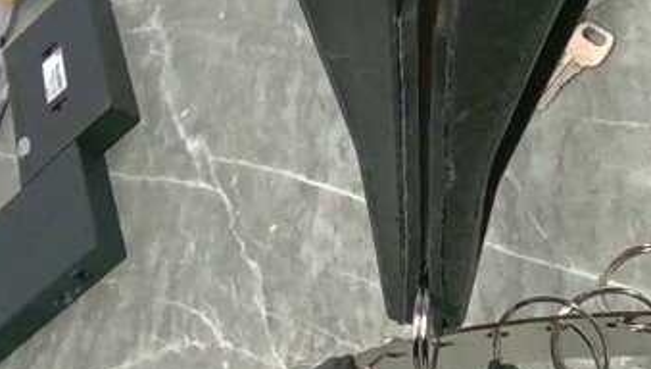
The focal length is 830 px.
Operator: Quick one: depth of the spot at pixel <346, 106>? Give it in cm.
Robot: The spot at pixel <346, 106> sits about 12.2 centimeters away.
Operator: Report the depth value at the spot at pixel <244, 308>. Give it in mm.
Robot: 495 millimeters from the camera.
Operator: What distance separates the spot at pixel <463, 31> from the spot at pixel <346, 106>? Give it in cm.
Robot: Around 2.2 centimeters.
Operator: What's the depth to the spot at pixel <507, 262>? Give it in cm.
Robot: Estimated at 39.7 centimeters.
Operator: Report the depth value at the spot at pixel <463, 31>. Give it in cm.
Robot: About 10.9 centimeters.
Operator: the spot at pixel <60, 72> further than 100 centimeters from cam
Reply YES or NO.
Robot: NO
